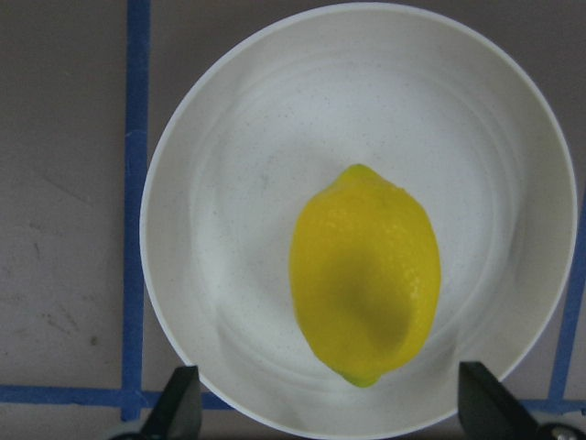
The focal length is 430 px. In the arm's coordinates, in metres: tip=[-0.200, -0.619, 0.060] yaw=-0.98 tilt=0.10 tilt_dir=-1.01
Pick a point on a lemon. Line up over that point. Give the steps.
Lemon: pixel (364, 272)
Going straight down, the gripper lands at: (322, 363)
Gap right in the picture ≈ 0.014 m
Gap up in the picture ≈ 0.039 m
Picture right, in the arm's axes = (cos(yaw), sin(yaw)) = (cos(-0.98), sin(-0.98)) = (0.557, -0.830)
Picture up, in the arm's axes = (-sin(yaw), cos(yaw)) = (0.830, 0.557)
Move = gap right × picture right + gap up × picture up = 0.014 × (0.557, -0.830) + 0.039 × (0.830, 0.557) = (0.040, 0.010) m
New position = tip + move = (-0.200, -0.619) + (0.040, 0.010) = (-0.160, -0.609) m
Length of the move = √(0.040² + 0.010²) = 0.041 m
Lined up to begin with (within 0.02 m)? 0.041 ≥ 0.02, so no
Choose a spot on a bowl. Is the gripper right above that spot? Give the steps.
Bowl: pixel (394, 89)
Going straight down, the gripper lands at: (322, 363)
Gap right in the picture ≈ 0.041 m
Gap up in the picture ≈ 0.112 m
Picture right, in the arm's axes = (cos(yaw), sin(yaw)) = (cos(-0.98), sin(-0.98)) = (0.557, -0.830)
Picture up, in the arm's axes = (-sin(yaw), cos(yaw)) = (0.830, 0.557)
Move = gap right × picture right + gap up × picture up = 0.041 × (0.557, -0.830) + 0.112 × (0.830, 0.557) = (0.116, 0.028) m
New position = tip + move = (-0.200, -0.619) + (0.116, 0.028) = (-0.084, -0.591) m
Length of the move = √(0.116² + 0.028²) = 0.119 m
Lined up (within 0.02 m)? 0.119 ≥ 0.02, so no
